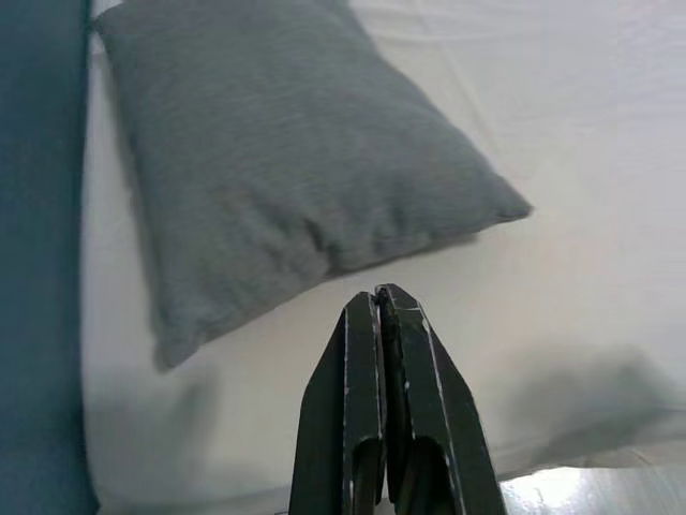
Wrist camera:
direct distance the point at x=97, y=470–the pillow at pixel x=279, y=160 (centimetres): 26.4
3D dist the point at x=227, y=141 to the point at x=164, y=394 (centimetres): 19.4
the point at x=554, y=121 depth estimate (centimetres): 38.5
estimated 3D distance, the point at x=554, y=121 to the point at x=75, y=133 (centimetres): 44.4
